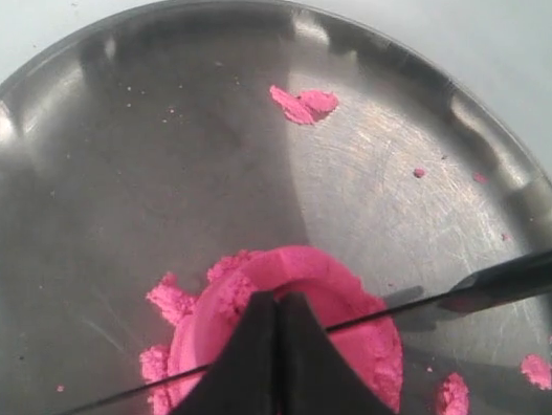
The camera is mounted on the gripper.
Prompt: Distance, the plate at pixel column 149, row 164 to the black knife at pixel column 510, row 279 in m?
Response: 0.129

Prompt: Depth reading at pixel column 424, row 322 in m?
Response: 0.206

Prompt: Which sits further from the lens, the black knife at pixel column 510, row 279 or pixel column 427, row 214?
Response: pixel column 427, row 214

Prompt: The plate at pixel column 149, row 164 is how far from the camera in m?
Response: 0.186

Prompt: Relative to pixel column 129, row 173, how far back does pixel column 339, row 239 sit in m?
Response: 0.028

Prompt: what is distance of pixel column 269, row 75 to the camera
Answer in m.
Response: 0.227

Prompt: In this image, is pixel column 189, row 58 over 0.1m away from the camera? True or false?
Response: true

Prompt: Depth to pixel column 310, row 310, please. Answer in m.
Response: 0.105

